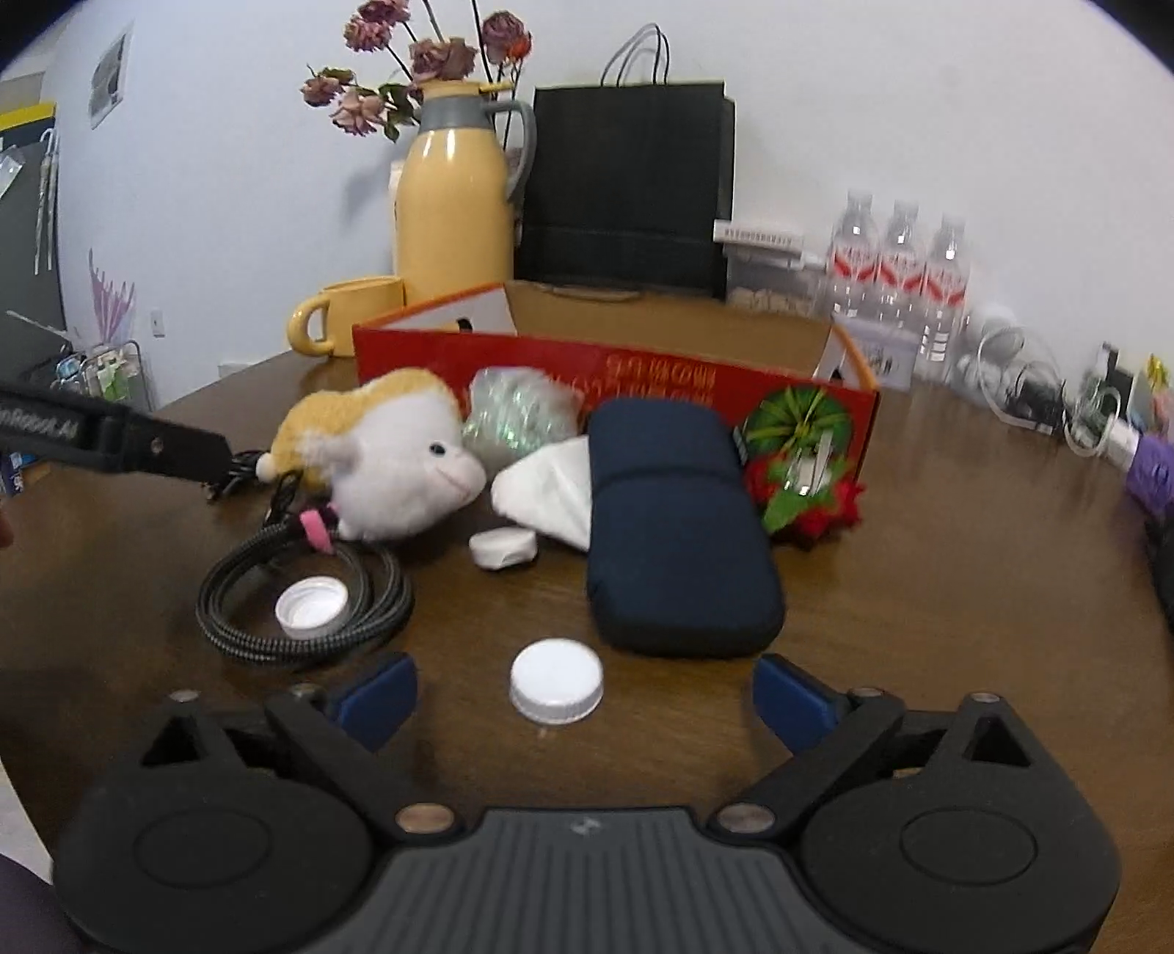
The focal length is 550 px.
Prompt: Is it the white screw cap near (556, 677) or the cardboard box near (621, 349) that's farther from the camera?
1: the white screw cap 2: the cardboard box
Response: 2

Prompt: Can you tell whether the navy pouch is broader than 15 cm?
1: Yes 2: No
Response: 2

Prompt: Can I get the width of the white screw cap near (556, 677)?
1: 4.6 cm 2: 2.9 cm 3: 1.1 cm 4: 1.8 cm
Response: 2

